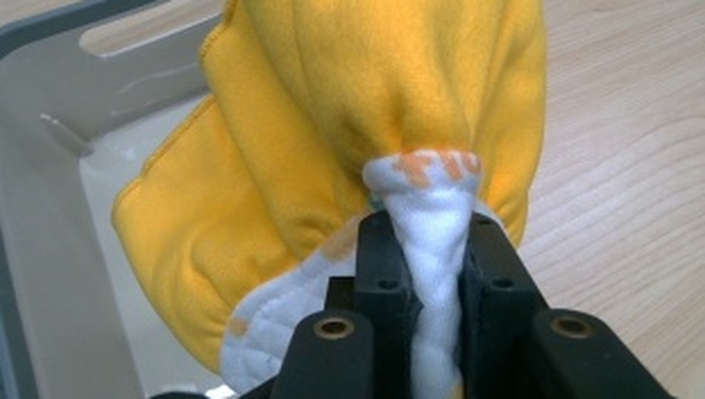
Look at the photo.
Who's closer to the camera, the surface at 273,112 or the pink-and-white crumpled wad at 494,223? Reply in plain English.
I don't see any pink-and-white crumpled wad in this image.
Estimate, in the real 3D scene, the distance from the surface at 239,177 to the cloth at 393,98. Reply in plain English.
The distance is about 9.7 cm.
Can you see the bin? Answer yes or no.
yes
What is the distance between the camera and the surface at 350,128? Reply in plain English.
Maybe 8.5 cm.
